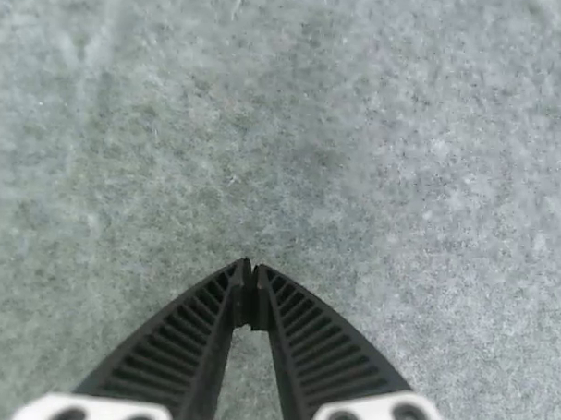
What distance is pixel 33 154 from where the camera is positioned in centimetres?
12.8

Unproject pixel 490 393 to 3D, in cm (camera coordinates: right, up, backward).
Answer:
(8.2, -7.2, -16.7)

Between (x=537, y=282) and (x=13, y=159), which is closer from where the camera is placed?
(x=13, y=159)

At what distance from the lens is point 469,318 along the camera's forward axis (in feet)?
0.553

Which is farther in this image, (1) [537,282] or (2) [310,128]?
(1) [537,282]

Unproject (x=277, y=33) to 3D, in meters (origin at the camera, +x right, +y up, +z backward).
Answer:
(-0.001, 0.068, -0.160)

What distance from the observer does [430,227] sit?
169mm

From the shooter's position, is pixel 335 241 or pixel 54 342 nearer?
pixel 54 342

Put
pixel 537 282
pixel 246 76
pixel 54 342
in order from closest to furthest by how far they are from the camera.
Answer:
pixel 54 342, pixel 246 76, pixel 537 282

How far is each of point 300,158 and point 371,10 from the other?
0.073m

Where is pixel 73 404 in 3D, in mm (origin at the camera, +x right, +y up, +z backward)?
(-36, -34, -72)

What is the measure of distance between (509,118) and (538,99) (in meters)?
0.020

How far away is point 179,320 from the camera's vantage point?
101mm

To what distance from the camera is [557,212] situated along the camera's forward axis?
0.619ft

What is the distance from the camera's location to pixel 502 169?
184 millimetres

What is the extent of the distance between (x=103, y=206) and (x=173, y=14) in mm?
73

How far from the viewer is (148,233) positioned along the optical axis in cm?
13.4

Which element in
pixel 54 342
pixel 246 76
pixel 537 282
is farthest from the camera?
pixel 537 282

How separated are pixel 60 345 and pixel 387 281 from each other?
11.2cm

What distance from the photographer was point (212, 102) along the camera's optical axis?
0.486ft

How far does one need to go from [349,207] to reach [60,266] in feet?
0.328

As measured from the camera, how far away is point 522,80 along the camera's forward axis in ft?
0.635

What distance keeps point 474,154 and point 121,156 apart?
0.142 metres
